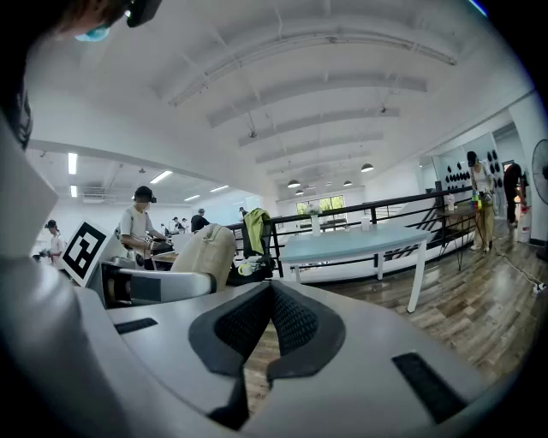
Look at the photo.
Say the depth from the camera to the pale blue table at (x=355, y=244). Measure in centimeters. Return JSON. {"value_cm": 84.4}
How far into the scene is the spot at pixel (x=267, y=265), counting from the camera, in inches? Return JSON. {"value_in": 54.9}
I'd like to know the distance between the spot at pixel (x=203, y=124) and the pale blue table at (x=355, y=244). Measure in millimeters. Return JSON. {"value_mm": 3686}
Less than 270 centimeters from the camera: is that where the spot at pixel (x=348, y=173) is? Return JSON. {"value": false}
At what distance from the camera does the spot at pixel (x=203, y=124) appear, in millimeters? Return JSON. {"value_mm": 2485}
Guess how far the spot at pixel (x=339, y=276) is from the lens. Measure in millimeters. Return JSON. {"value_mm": 1578}
